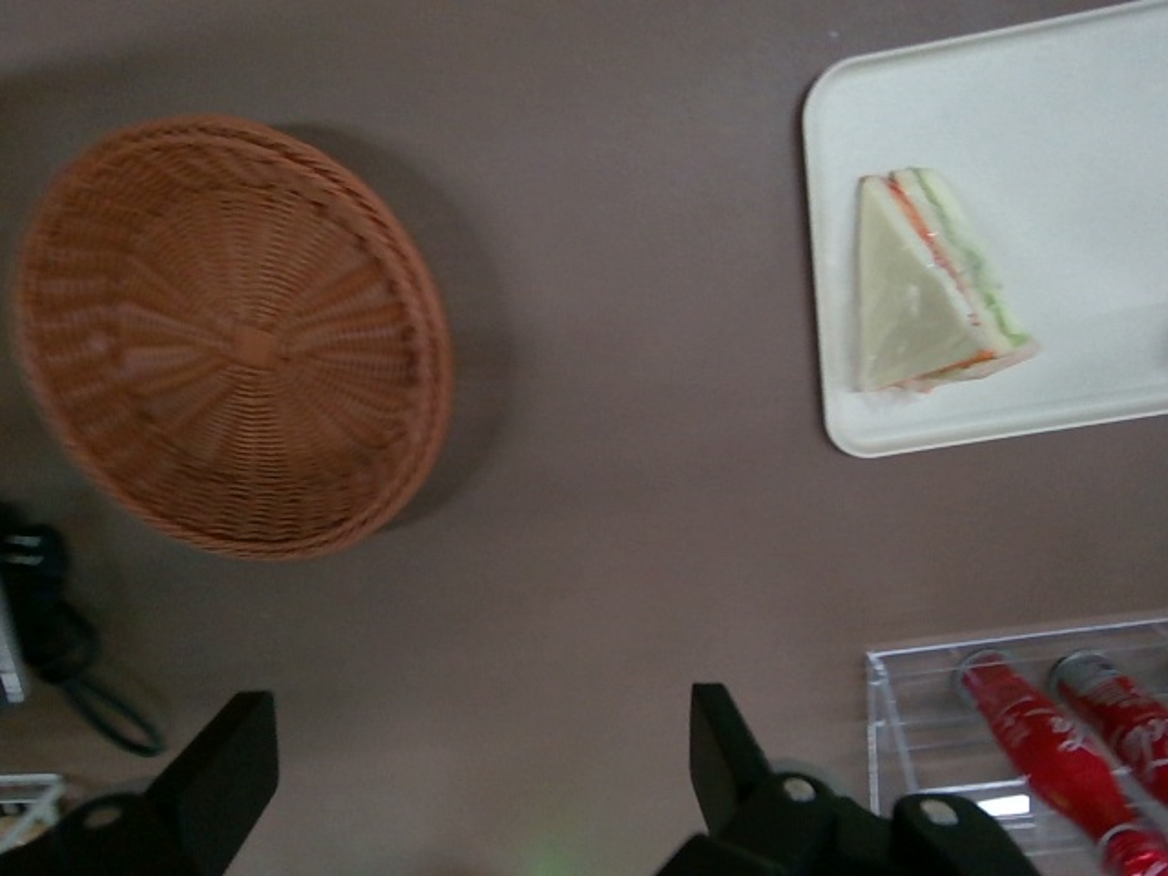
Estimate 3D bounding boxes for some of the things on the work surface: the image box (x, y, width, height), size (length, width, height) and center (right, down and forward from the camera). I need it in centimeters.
- brown wicker basket: [16, 117, 437, 441], [28.3, 28.1, 6.1], [-22.9, -5.9, 48.9] cm

